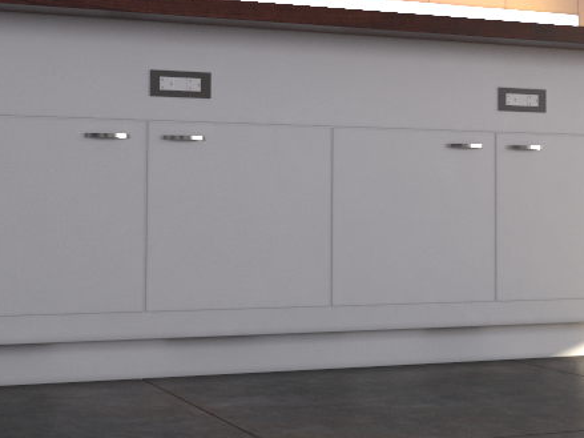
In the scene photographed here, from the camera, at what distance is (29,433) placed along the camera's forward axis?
2.31 metres

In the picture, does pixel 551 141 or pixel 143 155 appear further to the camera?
pixel 551 141

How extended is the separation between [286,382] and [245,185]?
20.4 inches

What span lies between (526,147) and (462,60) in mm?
315

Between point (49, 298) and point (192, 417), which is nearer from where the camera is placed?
point (192, 417)

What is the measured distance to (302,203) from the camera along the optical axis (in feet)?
10.3

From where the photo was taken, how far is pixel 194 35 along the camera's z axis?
9.90 ft

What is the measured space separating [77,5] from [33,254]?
24.1 inches

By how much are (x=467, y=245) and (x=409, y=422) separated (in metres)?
0.99

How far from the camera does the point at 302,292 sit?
3.15 meters

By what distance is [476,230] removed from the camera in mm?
3355

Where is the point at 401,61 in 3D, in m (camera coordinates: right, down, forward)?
(0.30, -0.44, 3.25)

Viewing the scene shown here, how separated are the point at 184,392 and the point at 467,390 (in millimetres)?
683

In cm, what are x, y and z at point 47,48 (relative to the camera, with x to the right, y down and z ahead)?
(-60, -42, 287)

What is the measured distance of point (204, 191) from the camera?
9.96 ft

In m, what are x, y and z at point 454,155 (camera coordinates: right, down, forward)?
(0.46, -0.18, 3.32)

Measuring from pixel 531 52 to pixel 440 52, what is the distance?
30 cm

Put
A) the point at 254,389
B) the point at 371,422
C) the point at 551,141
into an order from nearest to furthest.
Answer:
the point at 371,422 < the point at 254,389 < the point at 551,141

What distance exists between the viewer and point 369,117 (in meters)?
3.22

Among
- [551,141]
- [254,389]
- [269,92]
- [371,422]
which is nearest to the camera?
[371,422]

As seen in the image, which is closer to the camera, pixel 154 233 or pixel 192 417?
pixel 192 417

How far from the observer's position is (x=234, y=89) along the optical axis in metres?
3.06

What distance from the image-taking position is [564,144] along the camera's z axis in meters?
3.47
